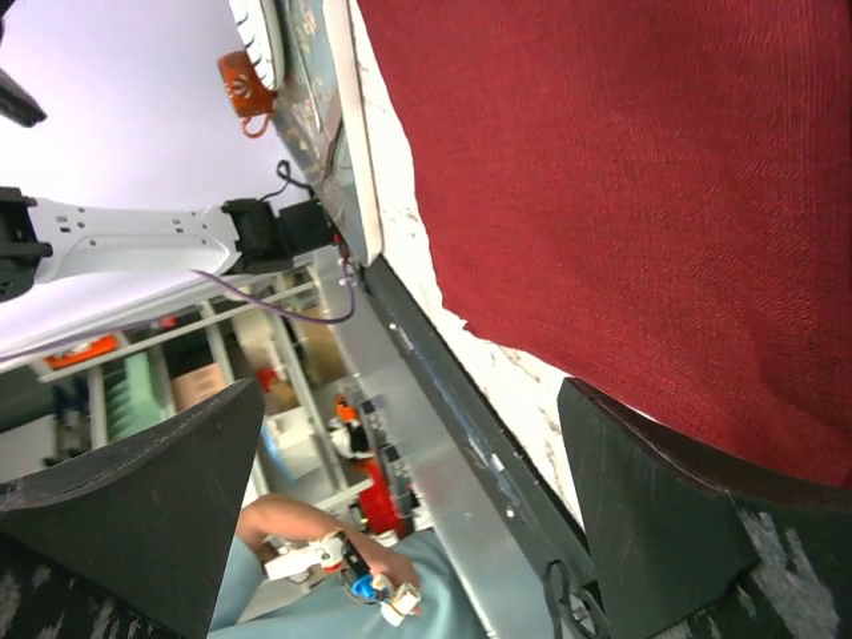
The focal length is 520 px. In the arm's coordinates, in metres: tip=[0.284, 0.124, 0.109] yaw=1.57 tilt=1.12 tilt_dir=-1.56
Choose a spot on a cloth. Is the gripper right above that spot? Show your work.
Cloth: pixel (634, 167)
Where the gripper would land: (657, 284)
Error right in the picture ≈ -0.025 m
Error up in the picture ≈ 0.031 m
Picture right, in the arm's axes = (cos(yaw), sin(yaw)) = (cos(1.57), sin(1.57)) = (0.001, 1.000)
Picture up, in the arm's axes = (-sin(yaw), cos(yaw)) = (-1.000, 0.001)
Move = error right × picture right + error up × picture up = -0.025 × (0.001, 1.000) + 0.031 × (-1.000, 0.001) = (-0.031, -0.025) m
Goal = tip + move = (0.284, 0.124) + (-0.031, -0.025) = (0.253, 0.099) m
Distance to move = √((-0.031)² + (-0.025)²) = 0.040 m
Lined up (within 0.02 m)? 0.040 ≥ 0.02, so no
